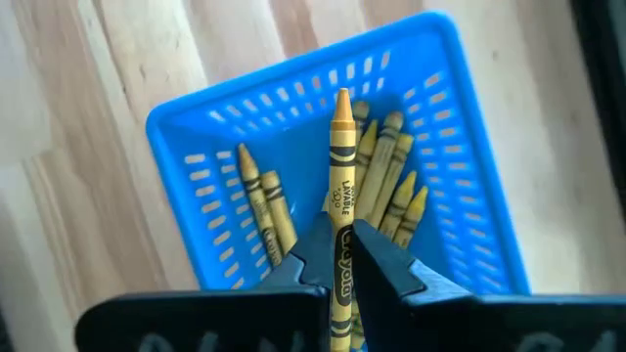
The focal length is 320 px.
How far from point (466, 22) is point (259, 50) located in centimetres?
10.6

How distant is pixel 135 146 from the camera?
0.571 feet

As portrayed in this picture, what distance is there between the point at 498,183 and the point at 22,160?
24.1 centimetres

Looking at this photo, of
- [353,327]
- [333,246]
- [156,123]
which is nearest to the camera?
[333,246]

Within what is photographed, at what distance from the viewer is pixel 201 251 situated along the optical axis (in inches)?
4.82

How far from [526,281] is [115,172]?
7.95 inches

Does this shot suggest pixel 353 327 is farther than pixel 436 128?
Yes

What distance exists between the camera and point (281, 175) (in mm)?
169

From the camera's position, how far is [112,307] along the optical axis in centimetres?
3.6

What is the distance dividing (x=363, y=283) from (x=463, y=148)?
2.65 inches

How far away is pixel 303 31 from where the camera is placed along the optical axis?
0.536ft

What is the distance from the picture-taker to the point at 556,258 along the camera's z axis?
0.166 m

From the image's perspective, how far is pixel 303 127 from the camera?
165 mm

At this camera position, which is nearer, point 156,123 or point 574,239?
point 156,123

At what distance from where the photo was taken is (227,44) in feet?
0.545

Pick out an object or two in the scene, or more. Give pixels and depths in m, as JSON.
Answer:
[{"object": "yellow crayon", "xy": [340, 196], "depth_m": 0.096}]

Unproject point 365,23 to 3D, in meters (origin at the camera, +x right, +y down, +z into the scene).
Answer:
(0.024, -0.078, 0.161)

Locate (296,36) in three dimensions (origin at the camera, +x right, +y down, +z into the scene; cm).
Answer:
(-1.1, -7.3, 16.4)
